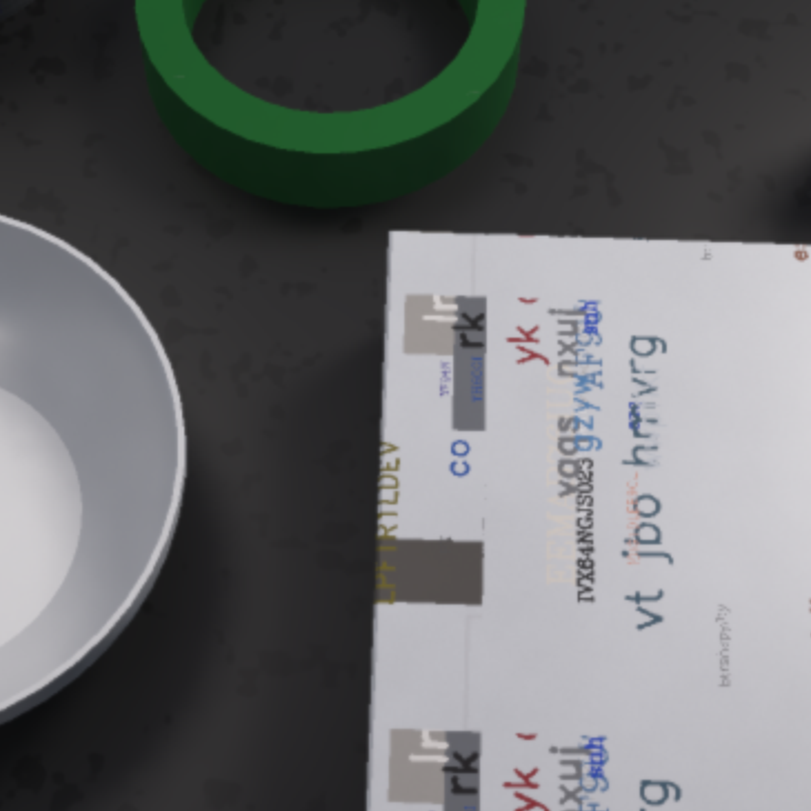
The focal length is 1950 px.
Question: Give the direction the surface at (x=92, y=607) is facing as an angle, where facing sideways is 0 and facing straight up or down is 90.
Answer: 53 degrees

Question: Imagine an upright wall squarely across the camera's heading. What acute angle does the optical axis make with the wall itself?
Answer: 28 degrees

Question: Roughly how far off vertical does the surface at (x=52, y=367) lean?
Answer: 56 degrees

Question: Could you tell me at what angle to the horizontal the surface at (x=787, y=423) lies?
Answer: 0 degrees

